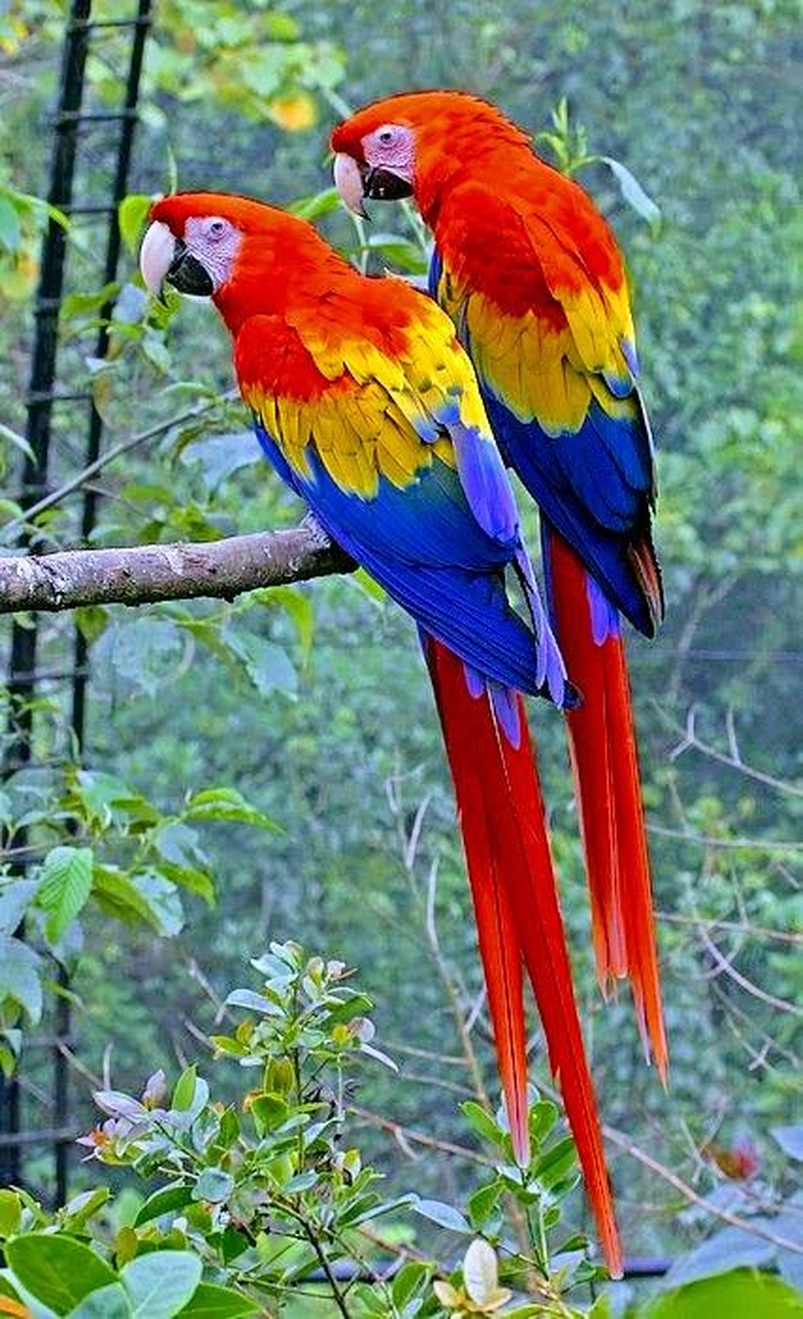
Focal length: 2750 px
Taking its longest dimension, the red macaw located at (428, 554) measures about 0.80 m.
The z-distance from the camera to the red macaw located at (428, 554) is 1.96 m.
